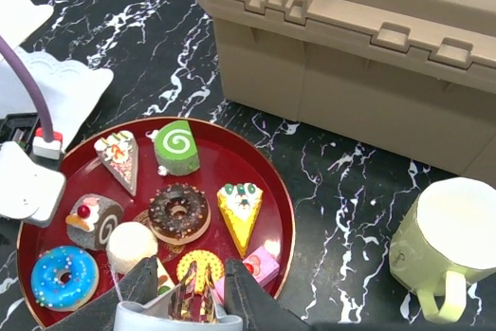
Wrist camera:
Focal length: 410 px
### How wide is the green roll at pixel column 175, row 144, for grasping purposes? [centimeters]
Close to 5 centimeters.

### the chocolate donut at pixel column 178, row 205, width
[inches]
3 inches

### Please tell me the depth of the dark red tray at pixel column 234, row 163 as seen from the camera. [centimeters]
Maybe 50 centimeters.

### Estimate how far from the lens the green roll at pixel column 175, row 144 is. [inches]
19 inches.

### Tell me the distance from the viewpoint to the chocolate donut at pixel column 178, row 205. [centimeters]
I'd say 46 centimeters.

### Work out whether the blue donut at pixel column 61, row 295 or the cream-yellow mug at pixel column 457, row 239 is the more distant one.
That's the blue donut.

